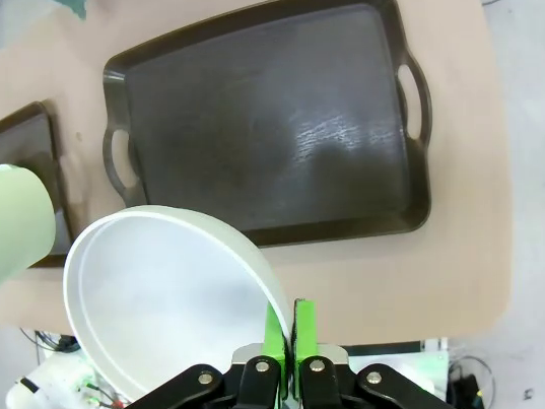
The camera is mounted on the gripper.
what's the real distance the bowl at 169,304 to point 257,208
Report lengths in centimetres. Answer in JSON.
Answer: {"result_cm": 29.1}
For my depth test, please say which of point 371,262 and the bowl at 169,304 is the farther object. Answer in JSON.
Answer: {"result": "point 371,262"}
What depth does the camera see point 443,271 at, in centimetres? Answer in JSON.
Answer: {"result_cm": 42.2}
